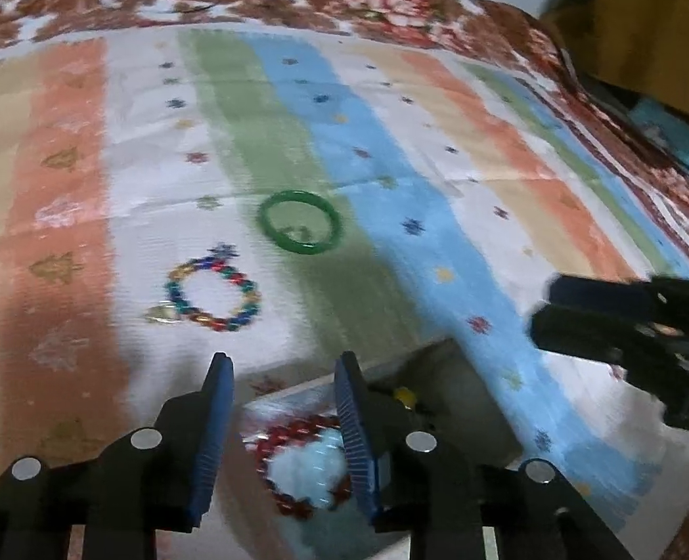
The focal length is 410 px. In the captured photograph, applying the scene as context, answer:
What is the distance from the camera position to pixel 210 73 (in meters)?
0.469

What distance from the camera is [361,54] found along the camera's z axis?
65.3 centimetres

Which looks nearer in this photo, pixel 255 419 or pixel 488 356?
pixel 255 419

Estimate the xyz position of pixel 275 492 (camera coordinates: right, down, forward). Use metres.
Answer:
(-0.036, 0.125, 0.211)

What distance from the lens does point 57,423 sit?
18.3cm

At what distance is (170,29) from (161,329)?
548mm

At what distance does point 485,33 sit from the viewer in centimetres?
98.0

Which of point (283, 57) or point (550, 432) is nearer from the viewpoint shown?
point (550, 432)

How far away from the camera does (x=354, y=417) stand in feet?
0.310

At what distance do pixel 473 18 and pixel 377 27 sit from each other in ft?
1.281

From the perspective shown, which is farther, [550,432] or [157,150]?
[157,150]

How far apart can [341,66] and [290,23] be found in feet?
0.630

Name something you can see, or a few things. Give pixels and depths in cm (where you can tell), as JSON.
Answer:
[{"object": "bangle", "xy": [299, 222]}, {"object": "red bracelet", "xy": [295, 432]}, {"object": "tray", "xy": [461, 379], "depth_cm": 23.6}]

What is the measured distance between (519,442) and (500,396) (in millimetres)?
102

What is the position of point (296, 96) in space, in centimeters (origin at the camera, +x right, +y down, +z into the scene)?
(-5.7, -24.0, 48.9)

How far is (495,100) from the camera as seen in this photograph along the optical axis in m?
0.733

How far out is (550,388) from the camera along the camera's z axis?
12.72 inches

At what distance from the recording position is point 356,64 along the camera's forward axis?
24.17 inches
